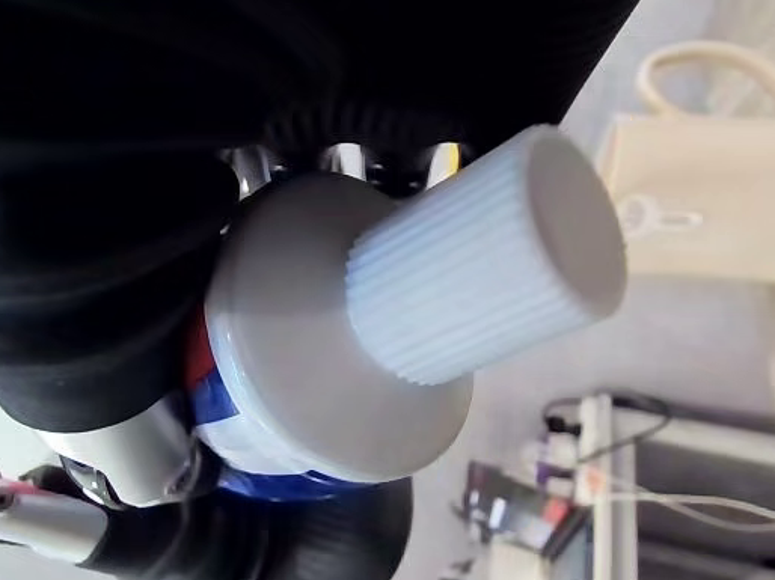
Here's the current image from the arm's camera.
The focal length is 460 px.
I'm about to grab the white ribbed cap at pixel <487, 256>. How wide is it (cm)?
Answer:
3.0 centimeters
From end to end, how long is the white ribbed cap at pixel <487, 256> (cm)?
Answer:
4.8 centimeters
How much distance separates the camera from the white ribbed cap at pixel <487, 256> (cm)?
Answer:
6.8 centimeters
